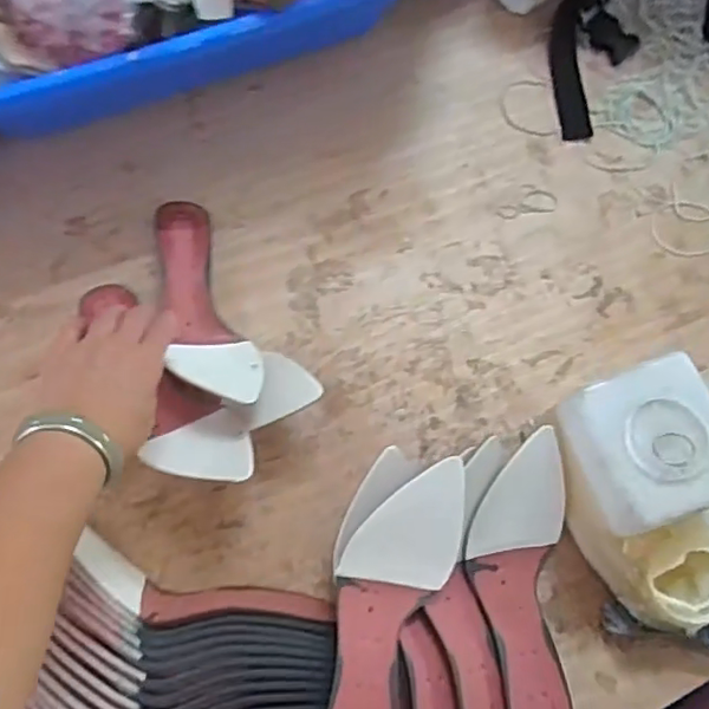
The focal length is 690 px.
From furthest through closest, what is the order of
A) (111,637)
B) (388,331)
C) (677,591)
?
1. (388,331)
2. (677,591)
3. (111,637)

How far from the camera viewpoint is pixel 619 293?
2.288 ft

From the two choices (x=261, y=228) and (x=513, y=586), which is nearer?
(x=513, y=586)

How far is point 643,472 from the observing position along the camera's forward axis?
0.517 metres

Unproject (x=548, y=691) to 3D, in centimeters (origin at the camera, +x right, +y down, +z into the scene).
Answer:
(15.6, 27.2, 56.0)

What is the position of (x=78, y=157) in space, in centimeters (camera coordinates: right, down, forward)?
(-29.0, -20.6, 71.8)

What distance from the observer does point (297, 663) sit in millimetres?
514

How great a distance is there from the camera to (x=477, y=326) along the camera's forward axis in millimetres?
677

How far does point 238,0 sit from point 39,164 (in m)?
0.271

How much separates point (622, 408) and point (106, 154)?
1.839 feet

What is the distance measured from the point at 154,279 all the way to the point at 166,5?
0.240m

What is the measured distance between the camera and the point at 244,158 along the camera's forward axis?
0.731 metres

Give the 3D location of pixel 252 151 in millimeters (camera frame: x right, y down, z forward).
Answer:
(-109, -213, 731)

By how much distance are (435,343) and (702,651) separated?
1.130 feet

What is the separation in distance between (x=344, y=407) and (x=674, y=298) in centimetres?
34.2

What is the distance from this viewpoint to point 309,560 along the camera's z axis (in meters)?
0.599

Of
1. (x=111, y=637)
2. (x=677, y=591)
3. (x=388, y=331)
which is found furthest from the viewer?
(x=388, y=331)

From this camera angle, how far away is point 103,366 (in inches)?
18.58

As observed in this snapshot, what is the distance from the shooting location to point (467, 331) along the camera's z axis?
2.215 feet

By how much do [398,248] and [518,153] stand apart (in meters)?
0.174

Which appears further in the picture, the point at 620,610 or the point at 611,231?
the point at 611,231

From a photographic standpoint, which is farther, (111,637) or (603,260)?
(603,260)

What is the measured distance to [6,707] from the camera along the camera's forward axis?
283 mm
